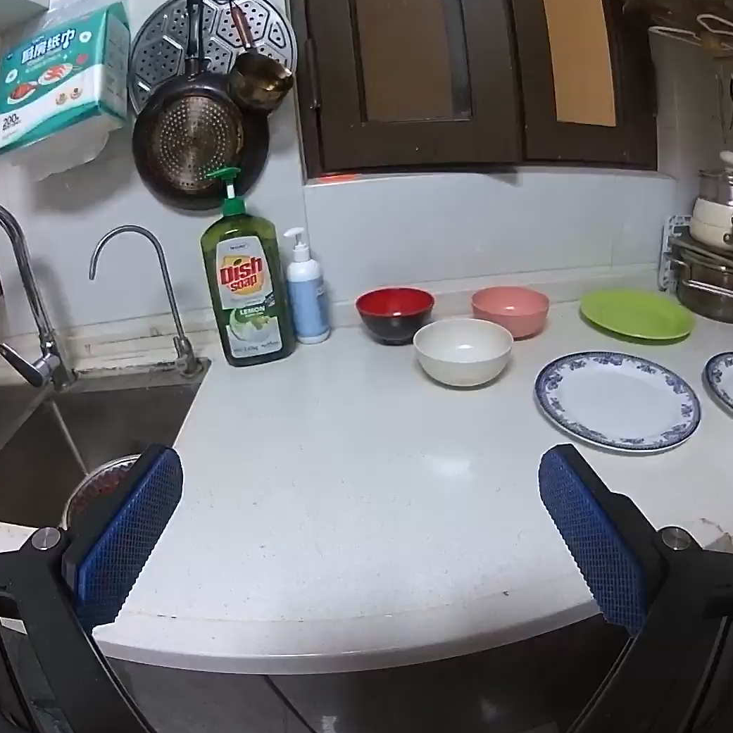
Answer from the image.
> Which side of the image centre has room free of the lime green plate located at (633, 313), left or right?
left
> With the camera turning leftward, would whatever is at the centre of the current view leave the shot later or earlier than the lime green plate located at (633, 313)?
later
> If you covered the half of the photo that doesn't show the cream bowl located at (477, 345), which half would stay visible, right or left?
right
